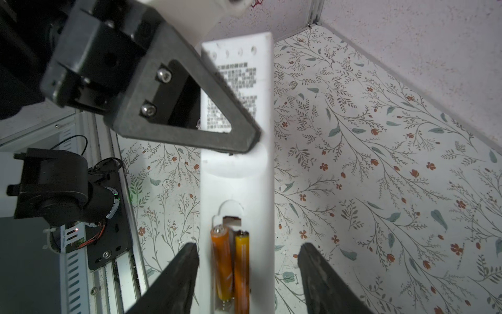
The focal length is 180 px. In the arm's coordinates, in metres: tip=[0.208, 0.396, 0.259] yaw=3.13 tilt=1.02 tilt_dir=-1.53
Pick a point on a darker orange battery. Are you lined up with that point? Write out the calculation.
Darker orange battery: at (221, 261)
Spot straight below the gripper: (248, 253)
Gap right in the picture ≈ -0.016 m
Gap up in the picture ≈ -0.003 m
Picture right, in the arm's axes = (cos(yaw), sin(yaw)) = (cos(3.13), sin(3.13)) = (-1.000, 0.012)
Picture up, in the arm's axes = (-sin(yaw), cos(yaw)) = (-0.012, -1.000)
Move = gap right × picture right + gap up × picture up = -0.016 × (-1.000, 0.012) + (-0.003) × (-0.012, -1.000) = (0.016, 0.003) m
New position = tip + move = (0.208, 0.396) + (0.016, 0.003) = (0.224, 0.399) m
Distance to move = √(0.016² + 0.003²) = 0.016 m
Lined up (within 0.02 m)? 0.016 < 0.02, so yes
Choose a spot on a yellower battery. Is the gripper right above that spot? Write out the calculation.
Yellower battery: at (242, 266)
Spot straight below the gripper: (248, 253)
Gap right in the picture ≈ -0.004 m
Gap up in the picture ≈ -0.006 m
Picture right, in the arm's axes = (cos(yaw), sin(yaw)) = (cos(3.13), sin(3.13)) = (-1.000, 0.012)
Picture up, in the arm's axes = (-sin(yaw), cos(yaw)) = (-0.012, -1.000)
Move = gap right × picture right + gap up × picture up = -0.004 × (-1.000, 0.012) + (-0.006) × (-0.012, -1.000) = (0.004, 0.006) m
New position = tip + move = (0.208, 0.396) + (0.004, 0.006) = (0.212, 0.402) m
Distance to move = √(0.004² + 0.006²) = 0.007 m
Lined up (within 0.02 m)? 0.007 < 0.02, so yes
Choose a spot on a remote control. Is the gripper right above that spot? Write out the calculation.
Remote control: at (236, 177)
Spot straight below the gripper: (248, 253)
Gap right in the picture ≈ -0.006 m
Gap up in the picture ≈ 0.038 m
Picture right, in the arm's axes = (cos(yaw), sin(yaw)) = (cos(3.13), sin(3.13)) = (-1.000, 0.012)
Picture up, in the arm's axes = (-sin(yaw), cos(yaw)) = (-0.012, -1.000)
Move = gap right × picture right + gap up × picture up = -0.006 × (-1.000, 0.012) + 0.038 × (-0.012, -1.000) = (0.006, -0.038) m
New position = tip + move = (0.208, 0.396) + (0.006, -0.038) = (0.214, 0.358) m
Distance to move = √(0.006² + (-0.038)²) = 0.038 m
Lined up (within 0.02 m)? 0.038 ≥ 0.02, so no
